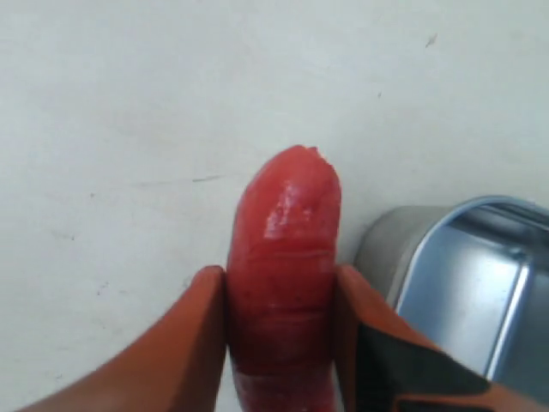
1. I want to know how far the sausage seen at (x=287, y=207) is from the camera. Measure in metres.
0.099
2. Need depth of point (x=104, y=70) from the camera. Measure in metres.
0.177
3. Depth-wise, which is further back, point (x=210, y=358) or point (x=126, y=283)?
point (x=126, y=283)
